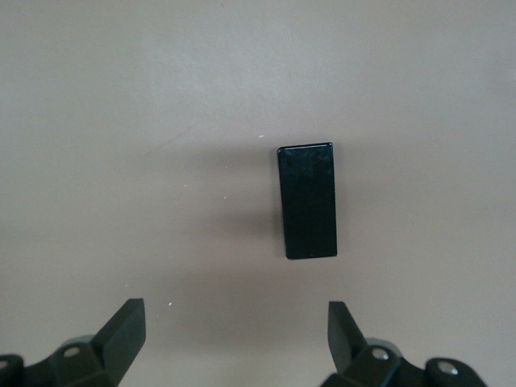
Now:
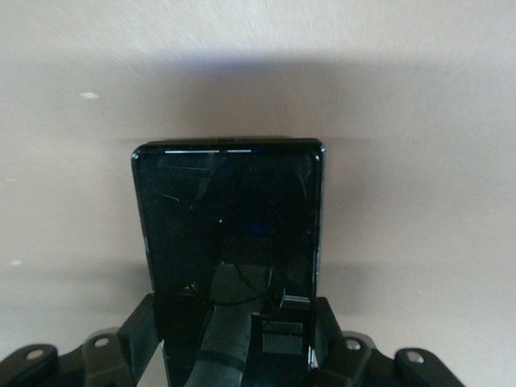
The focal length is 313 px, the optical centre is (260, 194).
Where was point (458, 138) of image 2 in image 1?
[375, 141]
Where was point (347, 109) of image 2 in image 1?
[339, 135]
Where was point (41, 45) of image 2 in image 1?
[248, 122]
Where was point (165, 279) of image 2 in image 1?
[285, 193]
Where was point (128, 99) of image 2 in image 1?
[272, 136]
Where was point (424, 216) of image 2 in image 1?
[369, 169]
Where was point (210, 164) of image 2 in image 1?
[301, 153]
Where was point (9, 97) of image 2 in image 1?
[236, 137]
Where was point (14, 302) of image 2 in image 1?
[221, 215]
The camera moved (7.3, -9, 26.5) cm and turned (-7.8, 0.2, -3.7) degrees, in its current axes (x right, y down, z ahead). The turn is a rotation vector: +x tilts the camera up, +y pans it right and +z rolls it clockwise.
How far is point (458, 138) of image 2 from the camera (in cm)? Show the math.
Same point in image 1: (375, 141)
Lens distortion: small
Without the rotation = (375, 141) rotated by (7.8, -0.2, 3.7) degrees = (382, 104)
Disparity in x = 382 − 458 = -76 px
Pixels from centre = 382 − 260 = 122 px
Depth = (focal length × move right − pixels from centre × move ahead) / disparity = (313 × 7.3 − 122 × 26.5) / (-76) = (2284.9 − 3233) / (-76) = -948.1 / (-76) = 12.5 cm
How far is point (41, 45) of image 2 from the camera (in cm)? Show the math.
Same point in image 1: (248, 122)
Lens distortion: small
Without the rotation = (248, 122) rotated by (7.8, -0.2, 3.7) degrees = (253, 75)
Disparity in x = 253 − 41 = 212 px
Pixels from centre = 253 − 260 = -7 px
Depth = (focal length × move right − pixels from centre × move ahead) / disparity = (313 × 7.3 − (-7) × 26.5) / 212 = (2284.9 − (-185.5)) / 212 = 2470.4 / 212 = 11.7 cm
